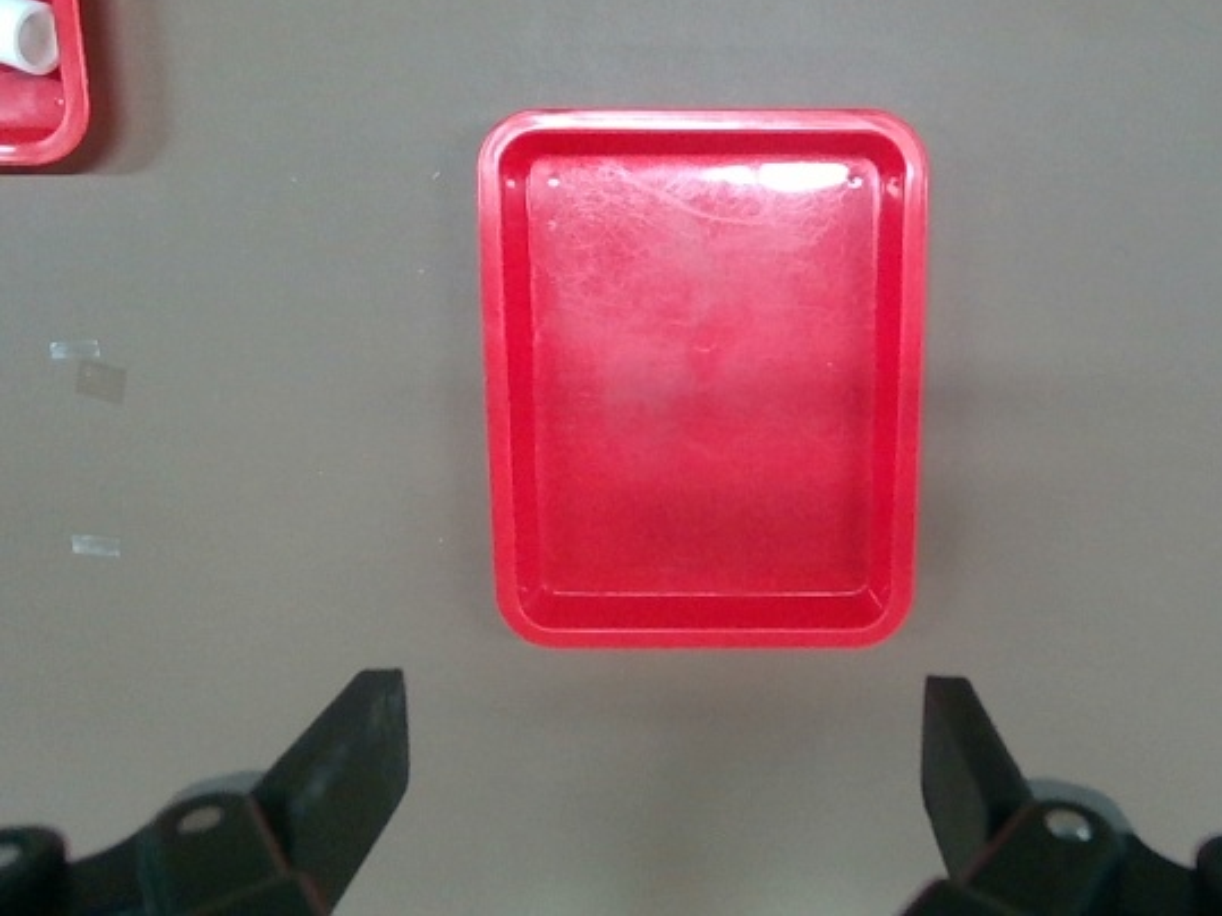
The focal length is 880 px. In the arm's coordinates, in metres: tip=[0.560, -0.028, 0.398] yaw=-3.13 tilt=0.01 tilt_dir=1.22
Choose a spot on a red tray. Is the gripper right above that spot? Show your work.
Red tray: at (706, 372)
Going straight down, the gripper lands at: (711, 387)
Error right in the picture: about -0.004 m
Error up in the picture: about 0.010 m
Picture right, in the arm's axes = (cos(yaw), sin(yaw)) = (cos(-3.13), sin(-3.13)) = (-1.000, -0.012)
Picture up, in the arm's axes = (-sin(yaw), cos(yaw)) = (0.012, -1.000)
Move = error right * picture right + error up * picture up = -0.004 * (-1.000, -0.012) + 0.010 * (0.012, -1.000) = (0.004, -0.010) m
Goal = tip + move = (0.560, -0.028) + (0.004, -0.010) = (0.564, -0.038) m
Distance to move = sqrt(0.004^2 + (-0.010)^2) = 0.011 m
Lined up (within 0.02 m)? 0.011 < 0.02, so yes
